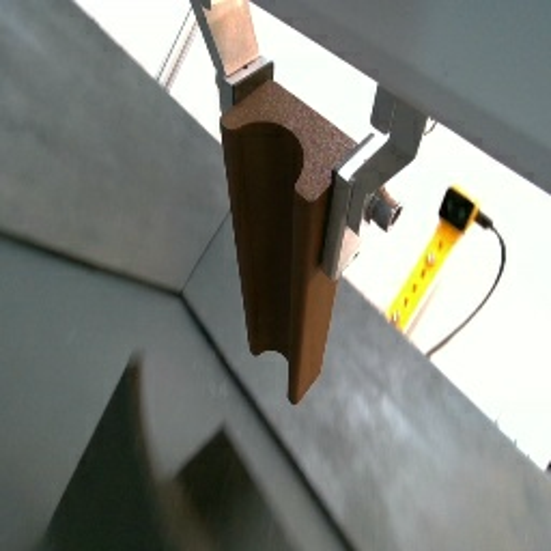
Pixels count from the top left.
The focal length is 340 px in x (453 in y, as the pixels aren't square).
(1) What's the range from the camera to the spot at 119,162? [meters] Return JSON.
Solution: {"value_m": 0.385}
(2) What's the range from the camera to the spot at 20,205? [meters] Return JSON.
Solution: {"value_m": 0.294}
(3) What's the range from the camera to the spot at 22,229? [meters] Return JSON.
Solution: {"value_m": 0.294}
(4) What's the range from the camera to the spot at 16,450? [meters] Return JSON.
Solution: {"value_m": 0.172}
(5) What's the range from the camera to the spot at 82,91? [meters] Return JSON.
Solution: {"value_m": 0.354}
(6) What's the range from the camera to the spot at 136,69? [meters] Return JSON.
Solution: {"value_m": 0.420}
